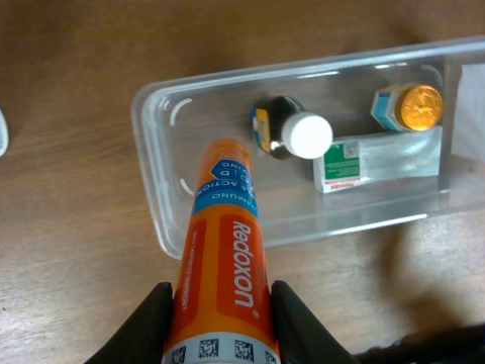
Suppose a depth sensor's output is colored so far things are bright and near things are dark. Which of the gold-lidded jar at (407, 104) or the orange Redoxon tube shows up brighter?
the gold-lidded jar

Which side of the gold-lidded jar, right or left from the camera's view, can a gripper come in from sideways with no risk of bumping the orange Redoxon tube?
right

From the camera's view, which way should the orange Redoxon tube not be slid if it is meant to get closer to the gold-lidded jar sideways: left or right?
left

In pixel coordinates where y counts downward from the top row, which of the orange Redoxon tube or the gold-lidded jar has the larger y value?
the orange Redoxon tube

Taking the top-left corner as the origin, which would have the maximum y pixel coordinate, the gold-lidded jar or the orange Redoxon tube?
the orange Redoxon tube

A rangefinder aimed at the orange Redoxon tube accidentally measured the gold-lidded jar instead. Is the resulting reading for the orange Redoxon tube too high or too low?
too high

